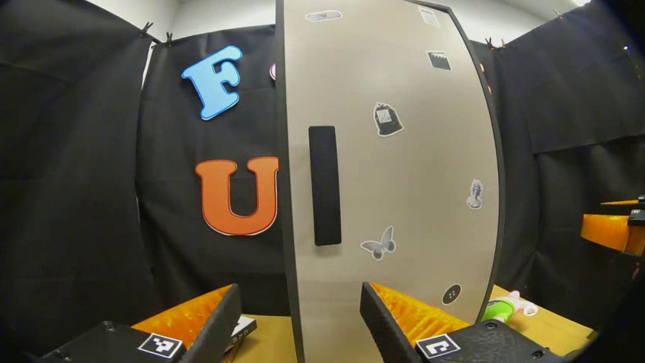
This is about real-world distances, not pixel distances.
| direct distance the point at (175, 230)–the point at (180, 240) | 0.044 m |
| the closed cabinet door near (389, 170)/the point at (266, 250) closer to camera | The closed cabinet door near (389, 170) |
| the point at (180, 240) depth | 0.735 m |
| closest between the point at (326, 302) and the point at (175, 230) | The point at (326, 302) |
